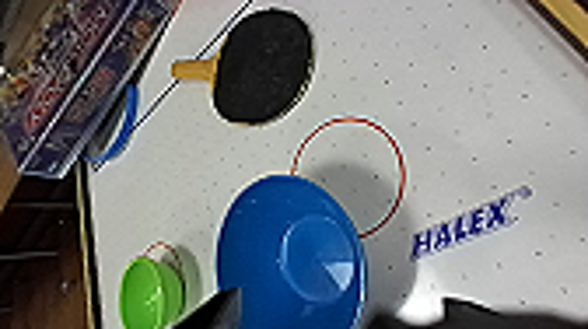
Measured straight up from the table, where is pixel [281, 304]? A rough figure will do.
It's 2 cm up.
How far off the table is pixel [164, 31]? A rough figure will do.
It's 0 cm up.
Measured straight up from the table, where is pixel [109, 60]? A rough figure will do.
It's 6 cm up.
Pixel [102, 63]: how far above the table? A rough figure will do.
It's 7 cm up.
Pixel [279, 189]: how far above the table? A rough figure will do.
Its height is 5 cm.
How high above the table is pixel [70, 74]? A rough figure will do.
Its height is 10 cm.
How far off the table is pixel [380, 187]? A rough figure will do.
It's 0 cm up.
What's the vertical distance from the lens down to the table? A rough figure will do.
The camera is at 28 cm.
